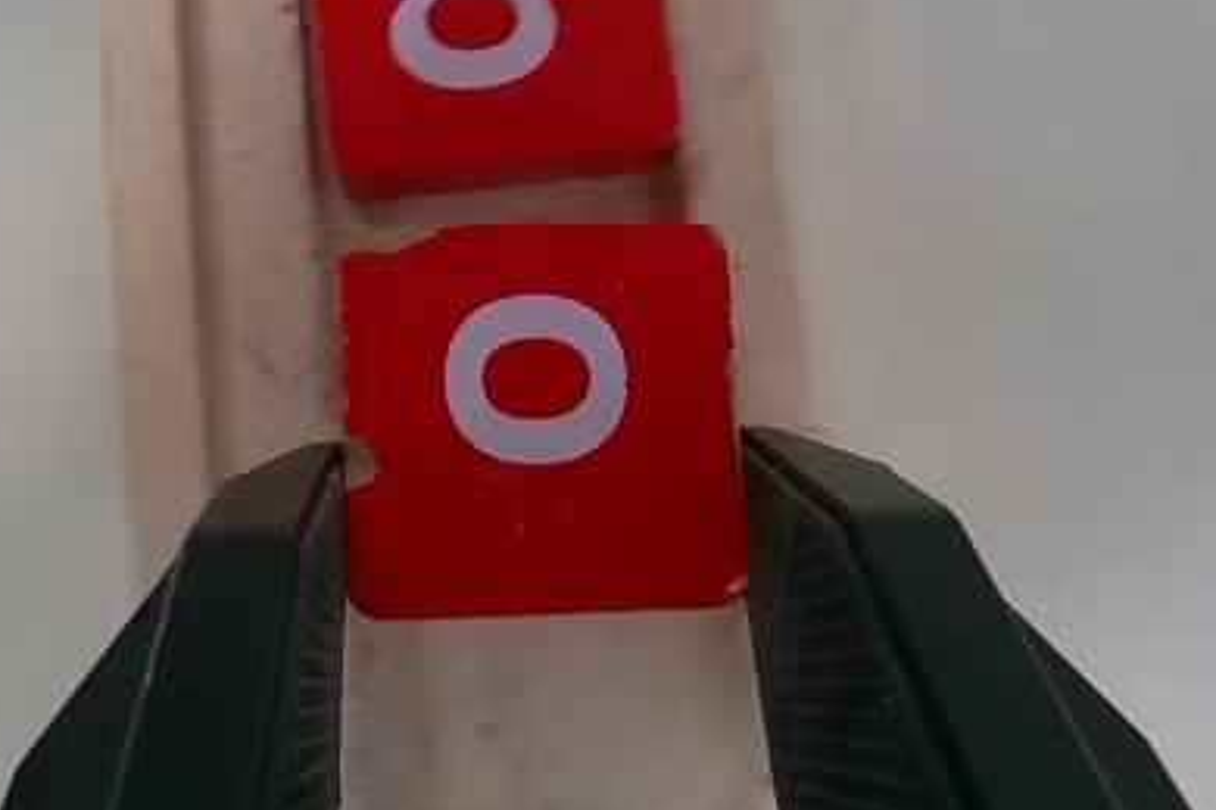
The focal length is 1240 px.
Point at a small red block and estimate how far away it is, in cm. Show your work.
Pixel: (537, 372)
Edge pixels: (535, 224), (550, 613)
Apparent span = √((550 - 535)² + (613 - 224)²) = 389 px
Physical span ≈ 3.1 cm
Depth = focal length · physical span / apparent span = 1240 · 3.1 / 389 = 9.9 cm
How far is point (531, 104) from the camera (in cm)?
11.0
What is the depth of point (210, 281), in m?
0.114
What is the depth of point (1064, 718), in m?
0.063
